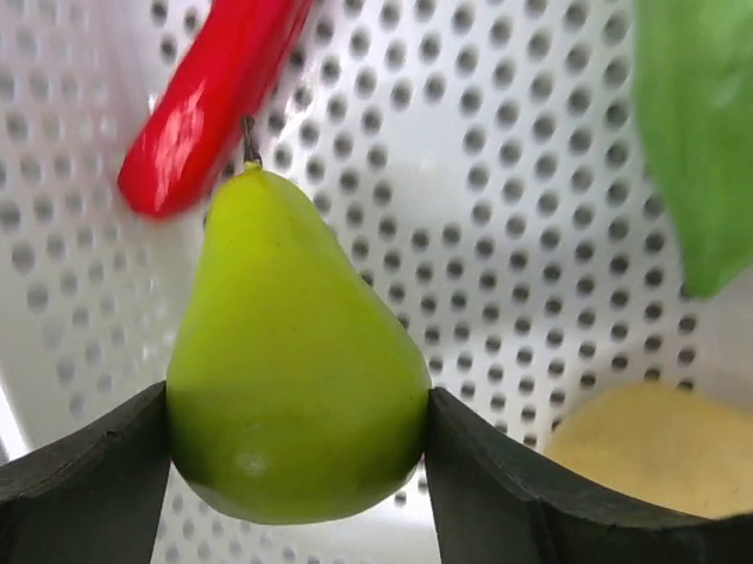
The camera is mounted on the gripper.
- end effector tip to the green pear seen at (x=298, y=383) distance (centimeters): 3.0
- end effector tip to the red chili distance (centimeters): 9.6
